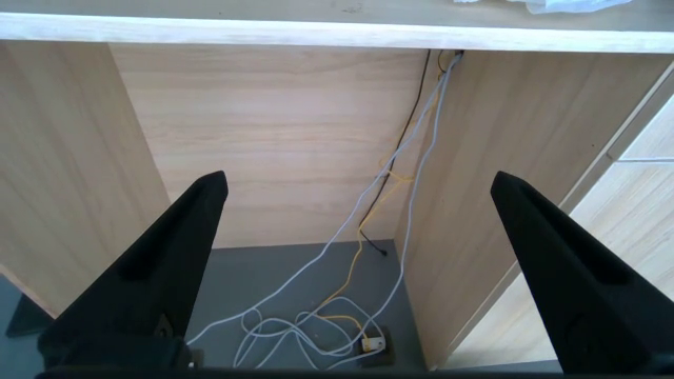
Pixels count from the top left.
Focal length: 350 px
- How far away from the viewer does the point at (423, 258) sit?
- 1001 millimetres
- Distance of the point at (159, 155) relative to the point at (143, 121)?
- 101 millimetres
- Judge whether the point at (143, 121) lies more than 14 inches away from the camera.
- yep
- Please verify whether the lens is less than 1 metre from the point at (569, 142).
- yep
